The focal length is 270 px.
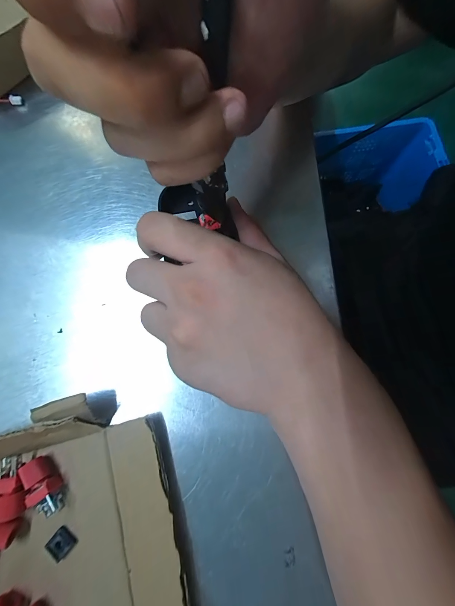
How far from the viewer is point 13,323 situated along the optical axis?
0.202 meters

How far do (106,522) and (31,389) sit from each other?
101 mm

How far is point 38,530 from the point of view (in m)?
0.165

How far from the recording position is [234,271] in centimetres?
13.3

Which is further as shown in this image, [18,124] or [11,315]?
[18,124]

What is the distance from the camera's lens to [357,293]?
42.3 centimetres

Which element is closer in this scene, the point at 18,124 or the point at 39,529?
the point at 39,529

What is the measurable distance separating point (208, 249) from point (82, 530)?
0.630ft

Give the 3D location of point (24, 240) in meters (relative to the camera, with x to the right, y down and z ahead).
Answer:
(-0.164, -0.050, 0.217)

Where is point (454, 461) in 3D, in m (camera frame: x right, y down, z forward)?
(0.242, 0.169, 0.286)

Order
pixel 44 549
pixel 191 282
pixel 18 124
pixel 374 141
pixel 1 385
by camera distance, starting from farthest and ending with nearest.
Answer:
1. pixel 374 141
2. pixel 18 124
3. pixel 1 385
4. pixel 44 549
5. pixel 191 282

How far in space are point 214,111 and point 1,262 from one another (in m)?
0.216

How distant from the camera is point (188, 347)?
0.128 m

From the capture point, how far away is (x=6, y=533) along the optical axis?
0.517 ft

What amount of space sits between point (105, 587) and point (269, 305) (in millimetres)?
197

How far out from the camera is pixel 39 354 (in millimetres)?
196

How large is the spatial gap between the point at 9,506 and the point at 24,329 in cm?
11.2

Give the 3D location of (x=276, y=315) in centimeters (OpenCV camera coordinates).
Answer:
(2.4, 0.6, 12.9)

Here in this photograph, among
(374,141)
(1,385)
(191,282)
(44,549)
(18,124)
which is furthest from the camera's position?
(374,141)

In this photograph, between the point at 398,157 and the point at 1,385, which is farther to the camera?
the point at 398,157

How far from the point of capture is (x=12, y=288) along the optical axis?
0.210 meters

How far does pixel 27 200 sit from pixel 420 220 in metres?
0.495

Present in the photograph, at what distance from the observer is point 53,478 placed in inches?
6.57
